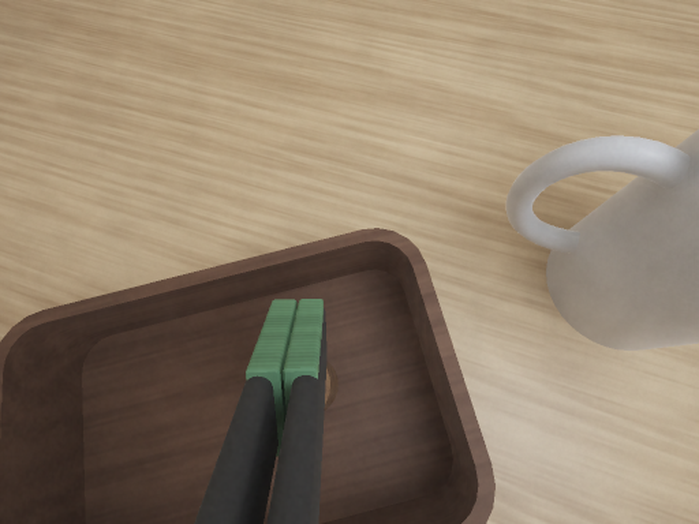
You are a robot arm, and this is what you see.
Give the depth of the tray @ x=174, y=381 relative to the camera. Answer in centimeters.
17.9 centimeters

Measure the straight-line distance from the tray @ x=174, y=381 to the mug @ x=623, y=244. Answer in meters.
0.193 meters

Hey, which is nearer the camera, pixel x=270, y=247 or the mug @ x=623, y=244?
the mug @ x=623, y=244

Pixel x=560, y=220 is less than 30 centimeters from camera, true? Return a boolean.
true

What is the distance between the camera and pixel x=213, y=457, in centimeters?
16.8 centimeters

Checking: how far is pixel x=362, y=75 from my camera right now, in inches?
9.1 inches

